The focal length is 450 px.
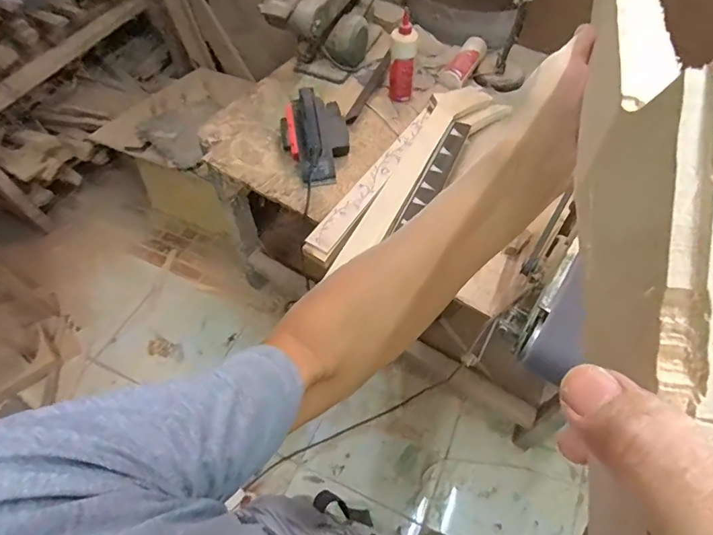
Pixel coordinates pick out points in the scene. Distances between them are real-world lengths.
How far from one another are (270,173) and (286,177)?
39 millimetres

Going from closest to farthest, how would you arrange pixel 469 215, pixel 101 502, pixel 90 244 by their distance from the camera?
pixel 101 502, pixel 469 215, pixel 90 244

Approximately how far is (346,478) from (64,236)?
1447 mm

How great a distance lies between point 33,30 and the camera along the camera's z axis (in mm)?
1545

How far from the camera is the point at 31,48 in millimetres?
1562

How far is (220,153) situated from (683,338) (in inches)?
43.57

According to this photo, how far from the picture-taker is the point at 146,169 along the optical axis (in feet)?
6.155

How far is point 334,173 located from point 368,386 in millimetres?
750

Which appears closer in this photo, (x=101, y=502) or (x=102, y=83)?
(x=101, y=502)

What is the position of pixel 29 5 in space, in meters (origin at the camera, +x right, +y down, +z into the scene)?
(-1.068, -0.863, 1.525)

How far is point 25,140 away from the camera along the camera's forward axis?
5.119 ft

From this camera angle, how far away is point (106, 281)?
1.728m

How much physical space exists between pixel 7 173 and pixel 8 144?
11.9 centimetres

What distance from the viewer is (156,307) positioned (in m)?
1.651

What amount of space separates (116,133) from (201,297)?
72.0 centimetres

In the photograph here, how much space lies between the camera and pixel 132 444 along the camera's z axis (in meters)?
0.236

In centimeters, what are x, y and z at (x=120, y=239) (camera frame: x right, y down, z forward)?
(-93.7, -11.2, 185.0)

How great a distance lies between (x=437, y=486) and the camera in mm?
1341

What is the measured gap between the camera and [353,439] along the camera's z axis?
4.578 ft

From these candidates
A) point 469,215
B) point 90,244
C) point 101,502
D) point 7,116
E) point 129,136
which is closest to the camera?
point 101,502

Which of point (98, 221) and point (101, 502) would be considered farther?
point (98, 221)

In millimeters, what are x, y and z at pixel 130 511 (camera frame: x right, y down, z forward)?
(-97, 104, 201)

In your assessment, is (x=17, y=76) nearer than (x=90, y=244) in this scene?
Yes
